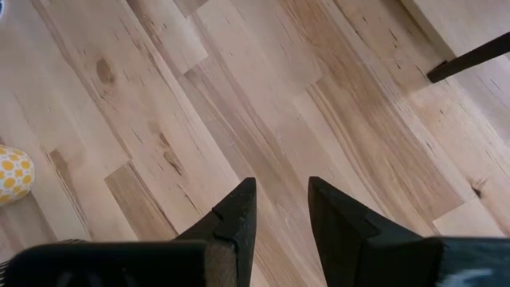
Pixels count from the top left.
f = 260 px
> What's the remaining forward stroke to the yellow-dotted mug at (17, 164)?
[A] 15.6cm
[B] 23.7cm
[A] 15.6cm
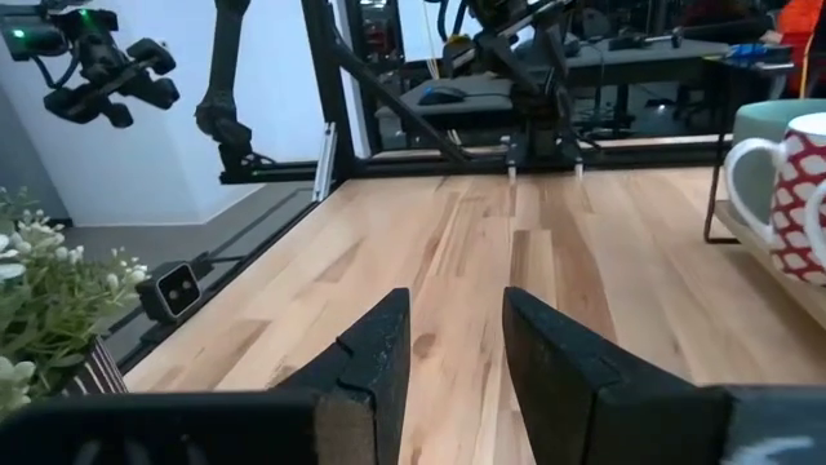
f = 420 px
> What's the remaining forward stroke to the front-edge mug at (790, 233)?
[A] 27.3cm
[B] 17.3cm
[B] 17.3cm
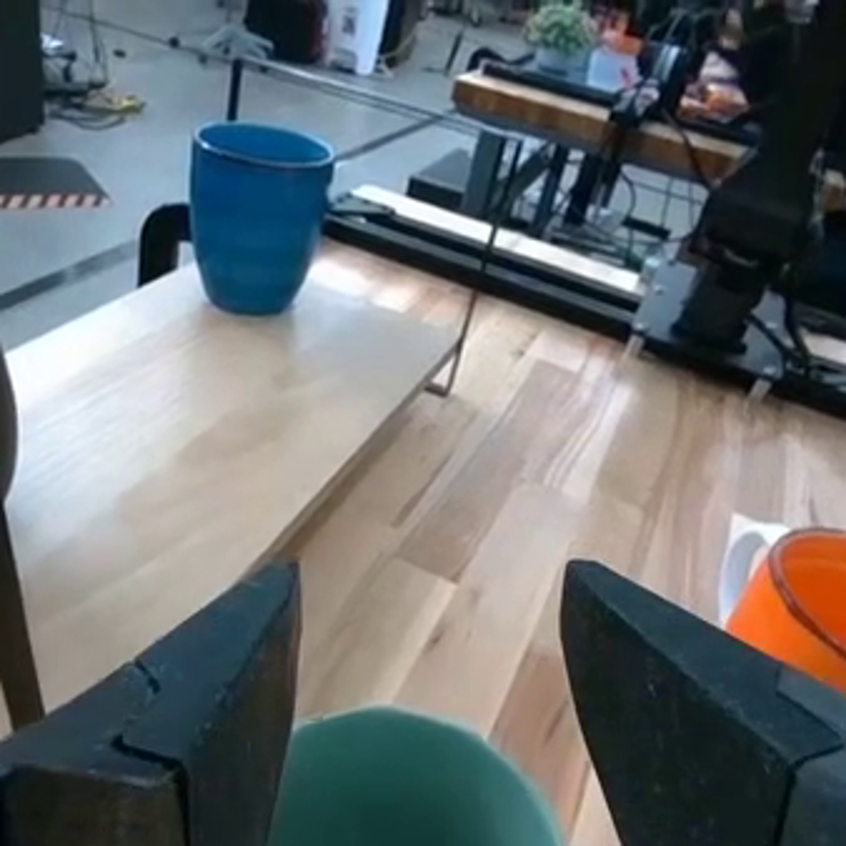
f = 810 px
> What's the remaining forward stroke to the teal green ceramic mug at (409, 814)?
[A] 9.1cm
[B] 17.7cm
[A] 9.1cm
